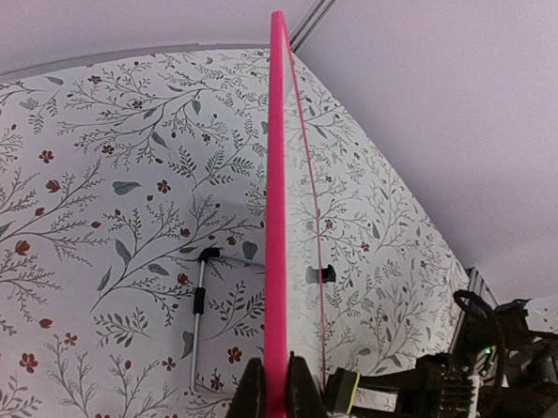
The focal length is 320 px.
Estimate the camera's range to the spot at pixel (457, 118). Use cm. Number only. 59.6
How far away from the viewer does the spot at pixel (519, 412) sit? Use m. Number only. 0.187
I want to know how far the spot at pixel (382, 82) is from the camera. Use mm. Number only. 672
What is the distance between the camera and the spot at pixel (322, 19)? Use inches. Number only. 27.3
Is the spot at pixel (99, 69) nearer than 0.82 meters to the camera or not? yes
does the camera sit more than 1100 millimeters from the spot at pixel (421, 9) no
